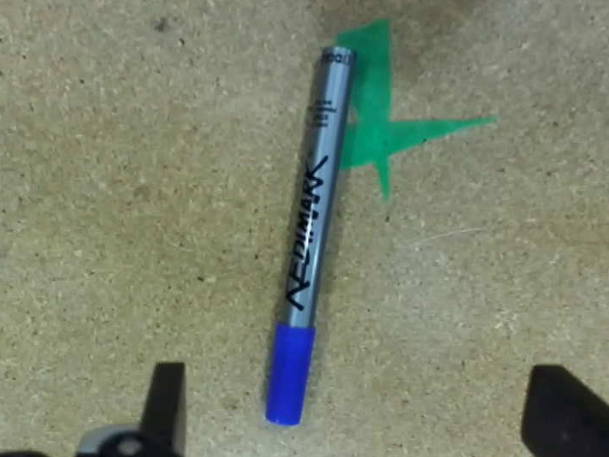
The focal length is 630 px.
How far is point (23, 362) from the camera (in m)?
0.30
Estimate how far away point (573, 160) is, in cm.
28.9
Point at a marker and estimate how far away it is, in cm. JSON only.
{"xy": [328, 113], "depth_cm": 27.0}
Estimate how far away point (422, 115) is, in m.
0.28
